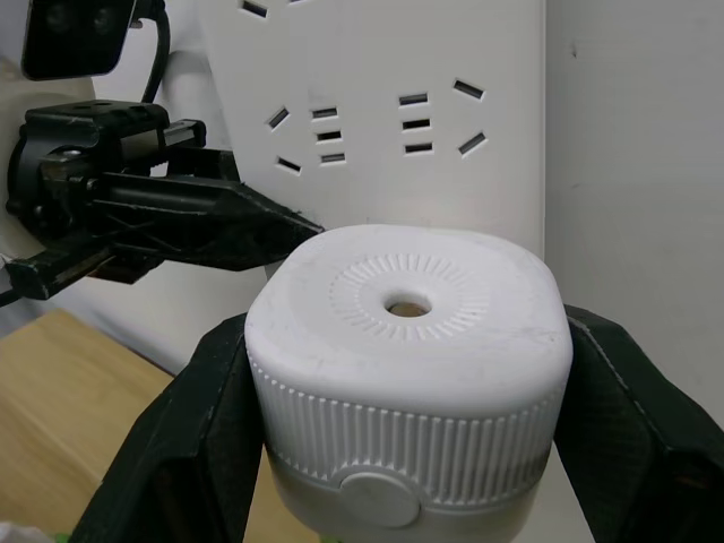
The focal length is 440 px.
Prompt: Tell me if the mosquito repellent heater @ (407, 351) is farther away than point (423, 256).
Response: no

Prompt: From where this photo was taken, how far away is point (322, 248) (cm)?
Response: 10.0 centimeters

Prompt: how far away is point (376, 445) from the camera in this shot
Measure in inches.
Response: 2.6 inches

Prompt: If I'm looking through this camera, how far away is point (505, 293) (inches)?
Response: 3.2 inches

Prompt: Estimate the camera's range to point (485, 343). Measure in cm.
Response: 7.0 centimeters

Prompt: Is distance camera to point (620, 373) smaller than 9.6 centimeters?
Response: yes

